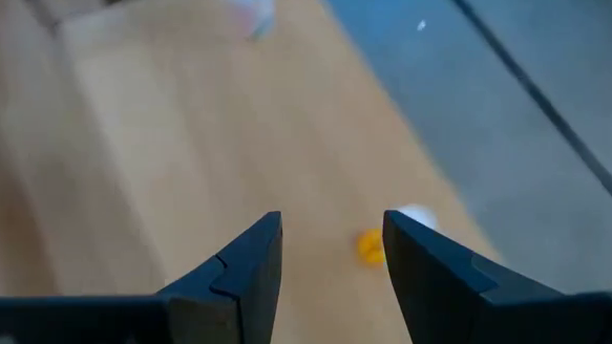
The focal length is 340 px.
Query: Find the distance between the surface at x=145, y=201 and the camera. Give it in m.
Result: 0.214
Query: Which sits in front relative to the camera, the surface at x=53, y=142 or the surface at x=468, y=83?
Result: surface at x=53, y=142
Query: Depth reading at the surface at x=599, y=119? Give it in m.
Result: 1.492
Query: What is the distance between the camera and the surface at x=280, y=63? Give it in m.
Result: 0.265
